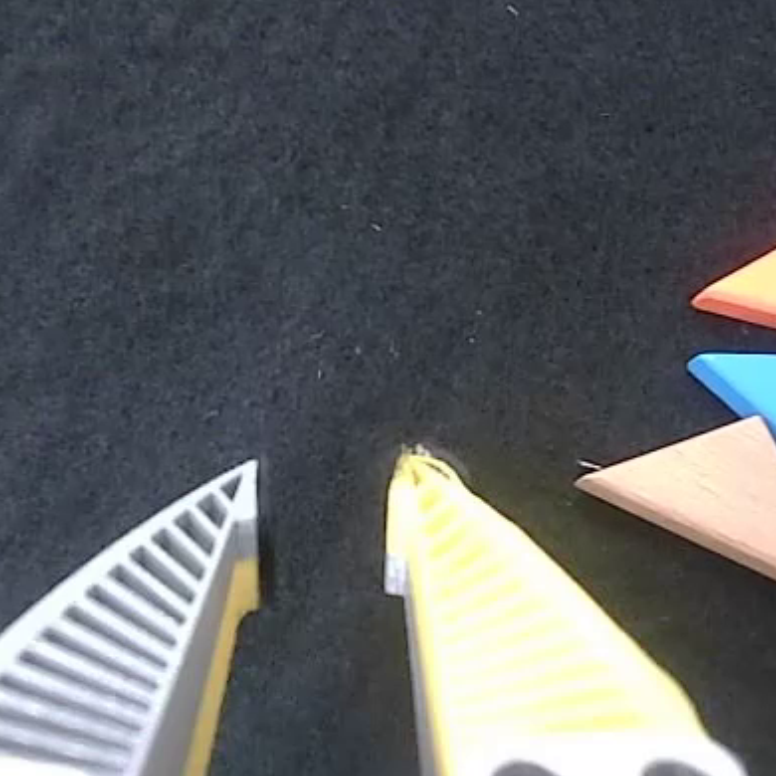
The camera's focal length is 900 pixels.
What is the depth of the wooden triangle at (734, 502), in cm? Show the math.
Real size ≈ 2.2 cm
Edge pixels: (713, 549), (767, 432)
Apparent size = √((767 - 713)² + (549 - 432)²) = 129 px
Depth = focal length · real size / apparent size = 900 · 2.2 / 129 = 15.3 cm
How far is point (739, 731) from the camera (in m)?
0.148
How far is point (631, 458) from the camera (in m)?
0.160
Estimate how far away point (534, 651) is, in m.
0.095
